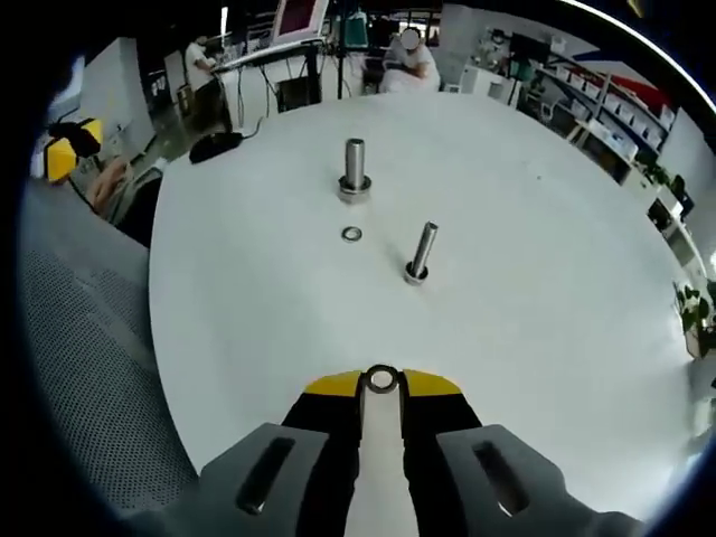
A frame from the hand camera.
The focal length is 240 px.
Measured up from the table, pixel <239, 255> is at 0.0 centimeters.
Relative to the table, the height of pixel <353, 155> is 5.5 centimeters.
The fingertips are 3.0 centimeters off the table.
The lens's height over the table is 16.6 centimeters.
